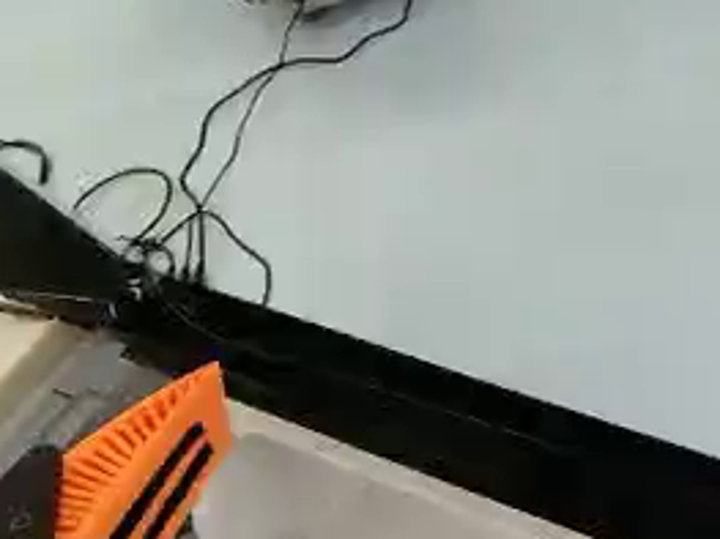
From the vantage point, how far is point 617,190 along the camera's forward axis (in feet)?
3.64

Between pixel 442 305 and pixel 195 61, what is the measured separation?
35.03 inches

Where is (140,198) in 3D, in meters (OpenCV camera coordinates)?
(-0.439, -0.150, 1.479)

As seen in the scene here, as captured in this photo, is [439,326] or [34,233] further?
[439,326]

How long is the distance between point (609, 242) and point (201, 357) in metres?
0.93

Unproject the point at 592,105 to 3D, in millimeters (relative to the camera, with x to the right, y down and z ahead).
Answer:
(449, -319, 1203)

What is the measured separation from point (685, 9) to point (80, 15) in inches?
58.63

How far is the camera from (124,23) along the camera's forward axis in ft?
5.77

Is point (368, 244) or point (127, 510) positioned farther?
point (368, 244)

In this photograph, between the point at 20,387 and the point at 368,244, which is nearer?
the point at 20,387

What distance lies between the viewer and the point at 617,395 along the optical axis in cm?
96.4

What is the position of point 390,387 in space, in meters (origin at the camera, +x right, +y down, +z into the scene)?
(0.013, 0.045, 0.254)

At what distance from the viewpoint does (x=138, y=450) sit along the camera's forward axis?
15.5 centimetres

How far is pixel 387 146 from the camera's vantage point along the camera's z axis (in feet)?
4.35

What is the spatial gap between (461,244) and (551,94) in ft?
1.21

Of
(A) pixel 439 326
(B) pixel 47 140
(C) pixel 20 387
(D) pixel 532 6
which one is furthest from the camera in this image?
(B) pixel 47 140

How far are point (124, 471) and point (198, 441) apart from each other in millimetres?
27

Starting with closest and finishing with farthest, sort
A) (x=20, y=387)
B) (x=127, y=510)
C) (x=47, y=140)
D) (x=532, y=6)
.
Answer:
1. (x=127, y=510)
2. (x=20, y=387)
3. (x=532, y=6)
4. (x=47, y=140)

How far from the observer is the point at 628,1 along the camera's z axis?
1.29m

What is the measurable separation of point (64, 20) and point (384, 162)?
104.1 centimetres

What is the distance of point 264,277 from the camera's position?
1286 mm

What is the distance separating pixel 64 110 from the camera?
1677 millimetres

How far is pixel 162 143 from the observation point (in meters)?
1.53
